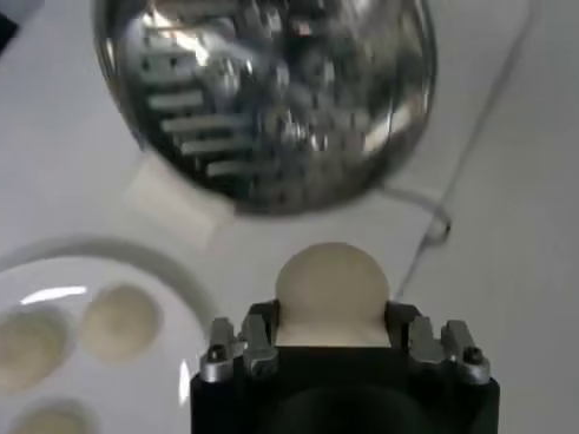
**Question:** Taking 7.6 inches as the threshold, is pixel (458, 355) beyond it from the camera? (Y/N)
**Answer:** N

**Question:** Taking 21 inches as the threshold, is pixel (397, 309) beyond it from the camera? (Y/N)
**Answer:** N

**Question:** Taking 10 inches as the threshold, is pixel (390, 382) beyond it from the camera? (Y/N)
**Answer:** N

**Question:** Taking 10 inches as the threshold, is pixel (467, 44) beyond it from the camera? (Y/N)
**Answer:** Y

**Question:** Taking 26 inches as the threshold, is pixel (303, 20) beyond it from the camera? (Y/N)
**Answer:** N

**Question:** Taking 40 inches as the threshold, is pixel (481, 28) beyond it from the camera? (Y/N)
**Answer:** N

